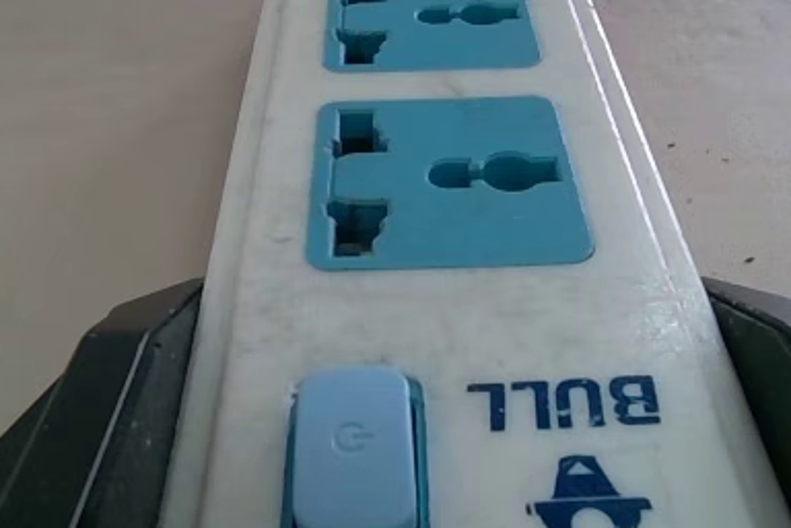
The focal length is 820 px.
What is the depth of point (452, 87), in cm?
11.7
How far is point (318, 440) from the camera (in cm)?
7.3
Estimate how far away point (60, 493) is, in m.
0.060
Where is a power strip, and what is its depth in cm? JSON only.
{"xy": [472, 485], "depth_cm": 7.3}
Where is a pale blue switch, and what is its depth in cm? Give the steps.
Location: (353, 438)
Edges: (291, 464), (415, 464)
Apparent size = 415 − 291 = 124 px
Physical size ≈ 1.1 cm
Distance = focal length × physical size ÷ apparent size = 820 × 1.1 ÷ 124 = 7.3 cm
